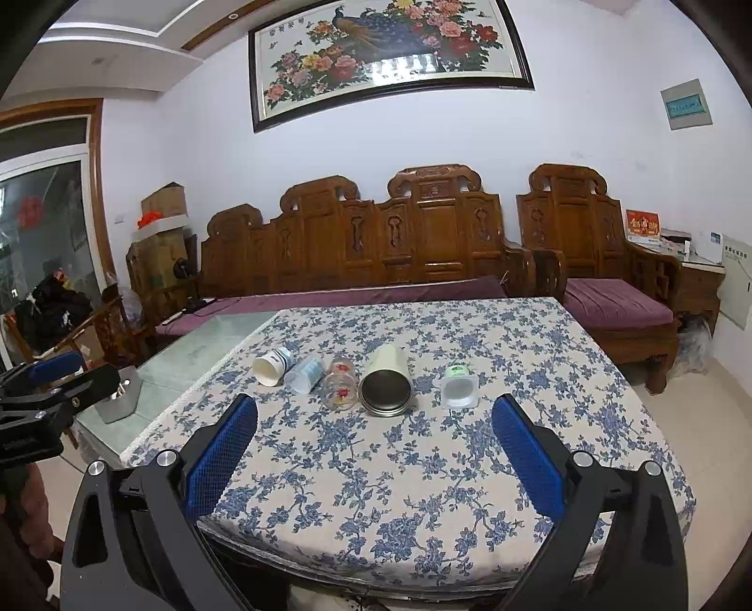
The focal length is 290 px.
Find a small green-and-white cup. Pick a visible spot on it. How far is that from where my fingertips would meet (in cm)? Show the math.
Where the fingertips would meet: pixel (376, 396), depth ≈ 12.9 cm
Small green-and-white cup: pixel (459, 385), depth ≈ 44.9 cm
Forward = object depth − fingertip depth = 44.9 − 12.9 = 32.0 cm
Right of the fingertips ≈ 13.8 cm
Down from the fingertips ≈ 7.4 cm
Total distance = √(forward² + right² + down²) = √(32.0² + 13.8² + 7.4²) = 35.6 cm
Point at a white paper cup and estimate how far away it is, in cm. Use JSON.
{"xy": [273, 366], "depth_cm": 57.8}
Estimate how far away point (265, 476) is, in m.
0.357
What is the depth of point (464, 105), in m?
1.265
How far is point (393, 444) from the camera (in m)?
0.406
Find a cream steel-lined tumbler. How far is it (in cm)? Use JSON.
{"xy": [386, 380], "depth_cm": 48.6}
